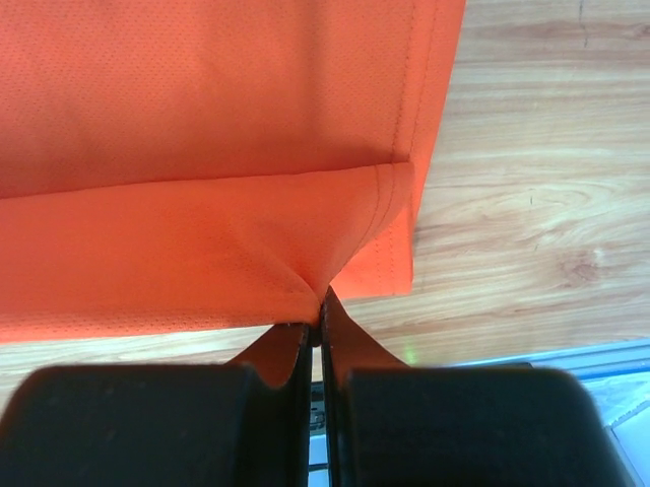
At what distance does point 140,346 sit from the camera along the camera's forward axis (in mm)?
245

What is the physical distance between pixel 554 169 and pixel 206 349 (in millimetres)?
223

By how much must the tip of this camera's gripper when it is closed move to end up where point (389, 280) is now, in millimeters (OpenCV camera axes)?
(37, 0, 57)

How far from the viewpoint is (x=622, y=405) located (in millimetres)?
458

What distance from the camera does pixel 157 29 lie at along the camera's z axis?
11.8 cm

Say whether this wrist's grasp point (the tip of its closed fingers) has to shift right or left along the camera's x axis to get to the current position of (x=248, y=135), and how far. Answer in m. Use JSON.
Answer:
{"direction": "left", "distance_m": 0.025}

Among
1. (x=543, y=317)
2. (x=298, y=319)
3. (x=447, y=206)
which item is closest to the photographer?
(x=298, y=319)

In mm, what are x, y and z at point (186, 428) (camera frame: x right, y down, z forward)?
(-11, 15, 31)

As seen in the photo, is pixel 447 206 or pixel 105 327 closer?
pixel 105 327

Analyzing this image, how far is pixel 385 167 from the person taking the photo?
0.155 metres

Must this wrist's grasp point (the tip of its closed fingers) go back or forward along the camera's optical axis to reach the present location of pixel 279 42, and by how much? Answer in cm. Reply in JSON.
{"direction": "back", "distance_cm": 2.7}

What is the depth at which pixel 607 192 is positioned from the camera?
19.3cm

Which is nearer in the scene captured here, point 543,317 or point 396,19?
point 396,19

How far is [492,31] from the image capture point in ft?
0.423

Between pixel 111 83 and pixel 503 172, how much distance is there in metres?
0.159

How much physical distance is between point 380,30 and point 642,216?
18.6 centimetres

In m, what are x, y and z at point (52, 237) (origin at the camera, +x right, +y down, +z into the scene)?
(-0.105, -0.001, 0.153)

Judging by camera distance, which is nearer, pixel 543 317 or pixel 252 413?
pixel 252 413

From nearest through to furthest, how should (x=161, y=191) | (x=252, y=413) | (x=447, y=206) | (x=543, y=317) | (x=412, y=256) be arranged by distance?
(x=252, y=413) < (x=161, y=191) < (x=447, y=206) < (x=412, y=256) < (x=543, y=317)

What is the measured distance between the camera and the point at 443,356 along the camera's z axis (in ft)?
1.012

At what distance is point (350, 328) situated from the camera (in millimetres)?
101

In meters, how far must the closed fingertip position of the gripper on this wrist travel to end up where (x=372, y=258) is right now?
0.052

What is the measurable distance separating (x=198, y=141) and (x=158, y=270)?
51 mm

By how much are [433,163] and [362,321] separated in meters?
0.123

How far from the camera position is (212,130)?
0.465ft

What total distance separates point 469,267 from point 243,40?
170mm

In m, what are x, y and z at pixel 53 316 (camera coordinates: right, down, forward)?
(-0.101, 0.028, 0.147)
